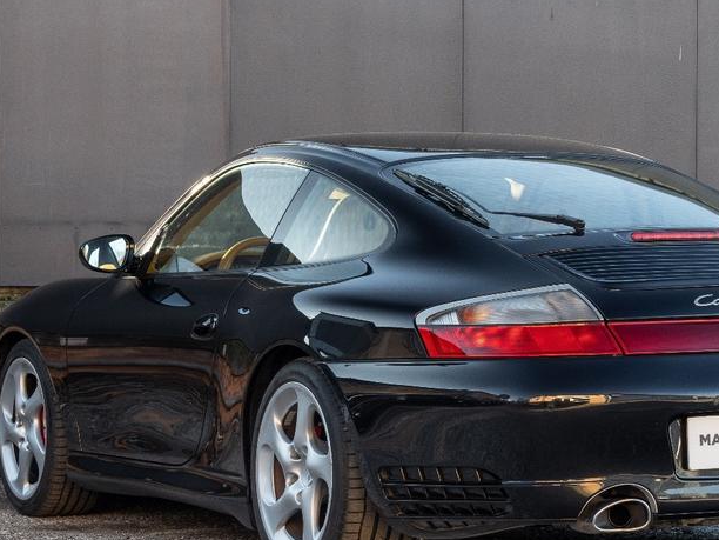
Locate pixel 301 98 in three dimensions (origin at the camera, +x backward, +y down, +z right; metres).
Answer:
(-10.66, -0.91, -0.31)

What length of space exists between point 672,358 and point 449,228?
78 cm

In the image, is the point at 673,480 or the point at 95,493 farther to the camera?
the point at 95,493

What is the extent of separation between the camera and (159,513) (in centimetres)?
763

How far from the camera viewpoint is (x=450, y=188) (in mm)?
5829

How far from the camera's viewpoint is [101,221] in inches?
415

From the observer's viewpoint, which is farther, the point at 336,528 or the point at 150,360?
the point at 150,360

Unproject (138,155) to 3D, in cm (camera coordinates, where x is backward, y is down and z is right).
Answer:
(-1060, -60, -116)

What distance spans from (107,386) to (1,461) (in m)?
1.09

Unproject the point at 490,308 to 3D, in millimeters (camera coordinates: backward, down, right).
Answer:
(-5172, 100, 339)

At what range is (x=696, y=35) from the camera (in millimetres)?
10515

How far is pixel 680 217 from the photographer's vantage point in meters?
5.89

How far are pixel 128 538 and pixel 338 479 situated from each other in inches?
64.2

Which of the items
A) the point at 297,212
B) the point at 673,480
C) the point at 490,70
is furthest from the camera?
the point at 490,70

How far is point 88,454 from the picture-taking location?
702 centimetres

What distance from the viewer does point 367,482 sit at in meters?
5.33

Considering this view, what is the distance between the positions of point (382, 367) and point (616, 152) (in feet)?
5.60

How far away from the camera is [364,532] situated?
547cm

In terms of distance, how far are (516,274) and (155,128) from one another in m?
5.62

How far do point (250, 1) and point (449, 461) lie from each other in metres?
5.87

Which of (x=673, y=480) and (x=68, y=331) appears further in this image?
(x=68, y=331)

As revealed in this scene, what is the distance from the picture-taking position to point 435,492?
5.23 m

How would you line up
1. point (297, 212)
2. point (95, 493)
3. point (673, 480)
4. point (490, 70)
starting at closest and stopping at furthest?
point (673, 480) < point (297, 212) < point (95, 493) < point (490, 70)
